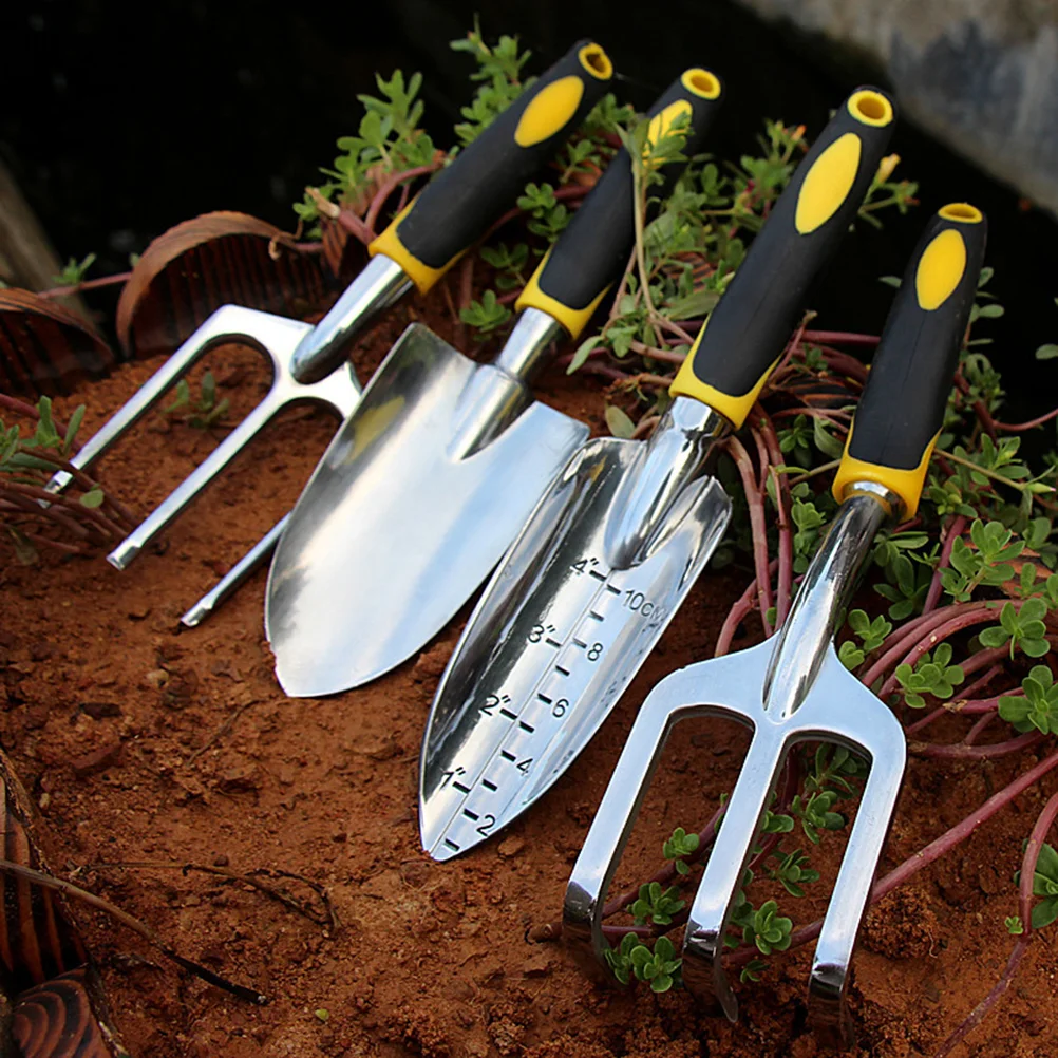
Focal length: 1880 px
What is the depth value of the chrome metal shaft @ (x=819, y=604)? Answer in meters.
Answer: 0.565
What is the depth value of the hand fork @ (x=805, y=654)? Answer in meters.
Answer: 0.554
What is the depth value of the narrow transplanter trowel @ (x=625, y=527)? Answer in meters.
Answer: 0.624
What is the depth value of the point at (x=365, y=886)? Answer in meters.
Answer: 0.576
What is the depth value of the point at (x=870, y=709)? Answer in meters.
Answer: 0.542
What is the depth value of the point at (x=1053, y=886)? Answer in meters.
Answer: 0.524
